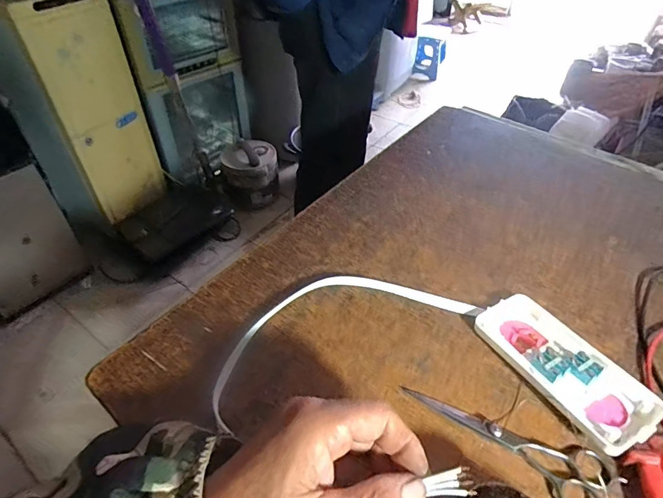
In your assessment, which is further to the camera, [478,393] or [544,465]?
[478,393]

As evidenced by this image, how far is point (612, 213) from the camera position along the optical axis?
0.470 meters

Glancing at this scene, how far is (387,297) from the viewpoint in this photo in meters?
0.379

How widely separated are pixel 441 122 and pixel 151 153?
3.648 ft

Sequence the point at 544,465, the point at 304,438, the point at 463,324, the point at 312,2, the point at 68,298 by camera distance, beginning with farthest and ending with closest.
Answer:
the point at 68,298 > the point at 312,2 > the point at 463,324 > the point at 544,465 > the point at 304,438

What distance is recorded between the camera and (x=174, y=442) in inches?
9.73

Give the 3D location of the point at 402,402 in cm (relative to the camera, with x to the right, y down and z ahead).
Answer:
(5.3, 11.5, 31.4)

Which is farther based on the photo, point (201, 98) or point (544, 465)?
point (201, 98)

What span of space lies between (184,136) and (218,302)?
1196mm

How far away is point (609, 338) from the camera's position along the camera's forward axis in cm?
35.9

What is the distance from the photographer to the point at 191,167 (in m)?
1.474

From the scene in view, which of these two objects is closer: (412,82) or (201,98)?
(201,98)

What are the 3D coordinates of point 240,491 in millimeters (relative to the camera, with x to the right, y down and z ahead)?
(-45, 118, 204)

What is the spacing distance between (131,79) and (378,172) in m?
1.068

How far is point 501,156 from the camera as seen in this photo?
0.545 m

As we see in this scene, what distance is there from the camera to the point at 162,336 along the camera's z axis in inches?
13.30

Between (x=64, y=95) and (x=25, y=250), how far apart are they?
423 millimetres

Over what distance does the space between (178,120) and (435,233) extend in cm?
117.5

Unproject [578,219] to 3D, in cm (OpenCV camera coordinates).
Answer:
(27.6, -3.4, 46.4)

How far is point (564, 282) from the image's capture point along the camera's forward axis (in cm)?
40.0

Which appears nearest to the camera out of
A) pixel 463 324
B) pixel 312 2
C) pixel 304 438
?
pixel 304 438

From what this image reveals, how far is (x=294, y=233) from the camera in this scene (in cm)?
42.9

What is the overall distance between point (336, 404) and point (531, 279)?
10.33 inches
